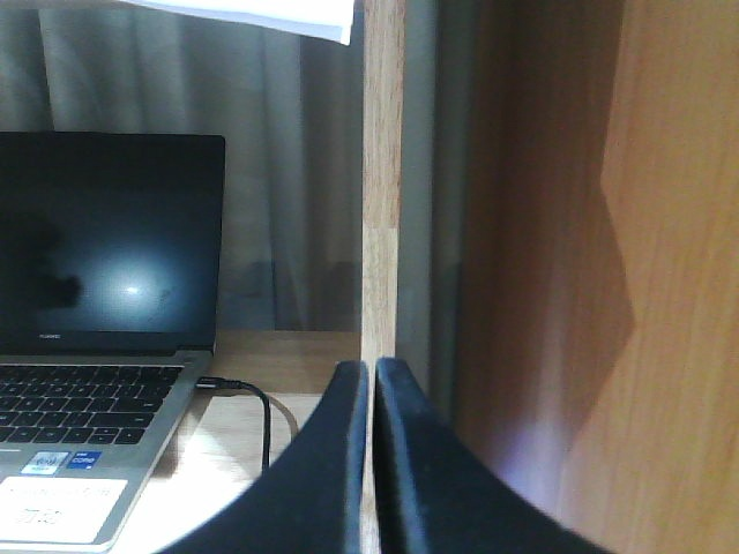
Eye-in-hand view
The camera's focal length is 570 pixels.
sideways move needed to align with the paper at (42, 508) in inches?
7.9 in left.

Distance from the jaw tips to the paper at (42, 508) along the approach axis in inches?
About 6.8 in.

